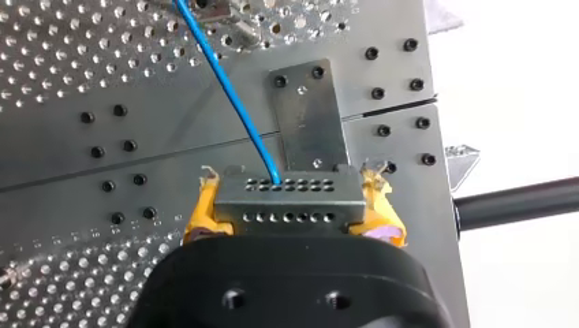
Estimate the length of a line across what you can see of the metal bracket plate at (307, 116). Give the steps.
Actual size ~ 5.2 cm
Edges: (276, 124), (339, 112)
Size in pixels = sqrt((339 - 276)**2 + (124 - 112)**2) = 64 px
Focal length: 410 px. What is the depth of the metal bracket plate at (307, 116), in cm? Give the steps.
Distance = focal length * actual size / size in pixels = 410 * 5.2 / 64 = 33.3 cm
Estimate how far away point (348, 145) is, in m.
0.34
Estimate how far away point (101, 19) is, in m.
0.34
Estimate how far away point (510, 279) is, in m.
0.38
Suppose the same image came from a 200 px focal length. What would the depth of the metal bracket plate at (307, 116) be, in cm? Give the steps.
Distance = focal length * actual size / size in pixels = 200 * 5.2 / 64 = 16.2 cm
